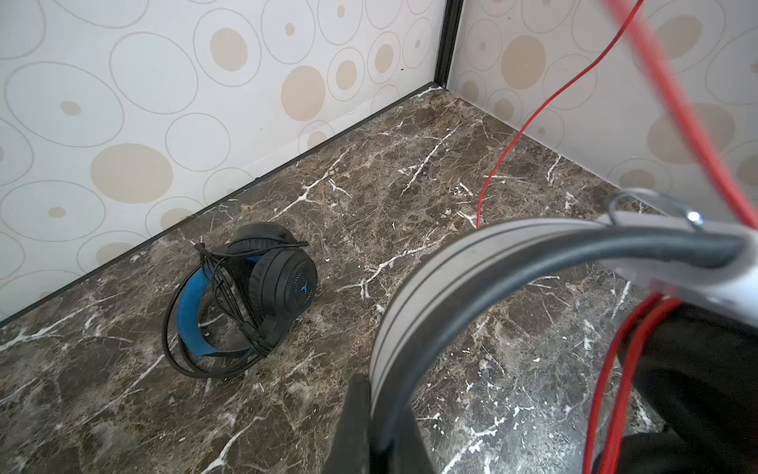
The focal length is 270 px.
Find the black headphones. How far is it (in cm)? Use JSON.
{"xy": [259, 275], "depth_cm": 34.3}
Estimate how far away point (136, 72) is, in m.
0.374
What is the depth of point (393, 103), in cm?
73.0
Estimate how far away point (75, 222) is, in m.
0.428
